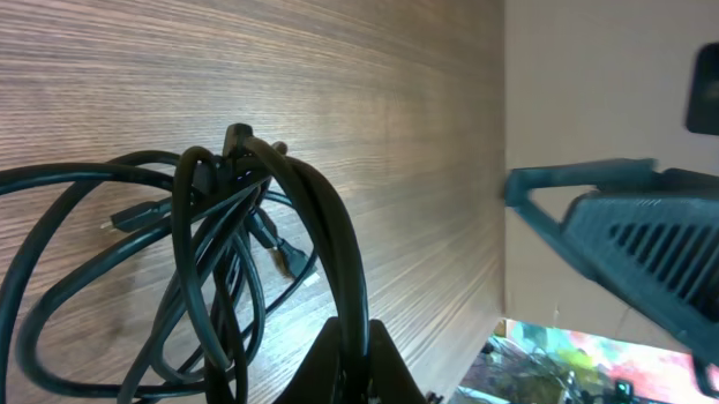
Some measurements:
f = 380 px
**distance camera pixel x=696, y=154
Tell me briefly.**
It's roughly 629 millimeters from the lens.

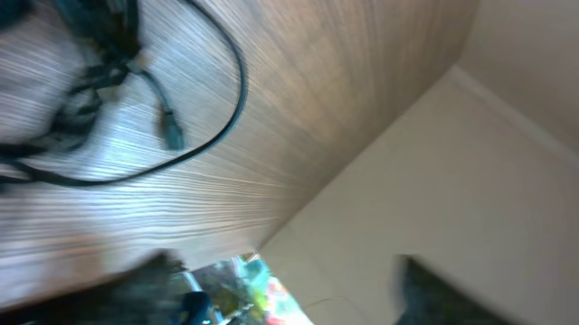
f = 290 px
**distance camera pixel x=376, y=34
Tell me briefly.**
It's roughly 383 millimeters from the lens.

